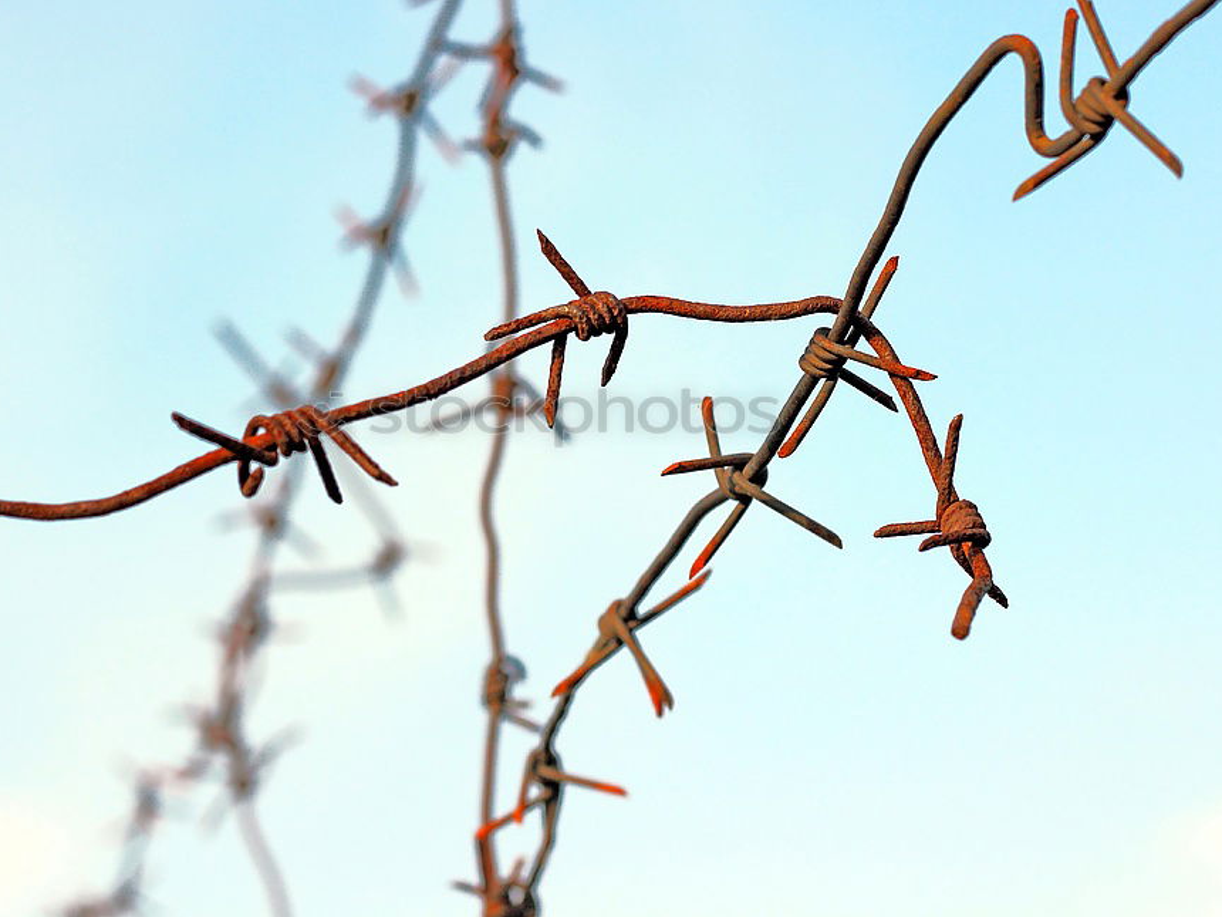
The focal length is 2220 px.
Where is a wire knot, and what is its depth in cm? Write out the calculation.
Position in the image: (284, 445)
Endpoints: (174, 420), (395, 482)
Size in the image = sqrt((395 - 174)^2 + (482 - 420)^2) = 230 px
Real size ≈ 3.6 cm
Depth = focal length * real size / size in the image = 2220 * 3.6 / 230 = 34.7 cm
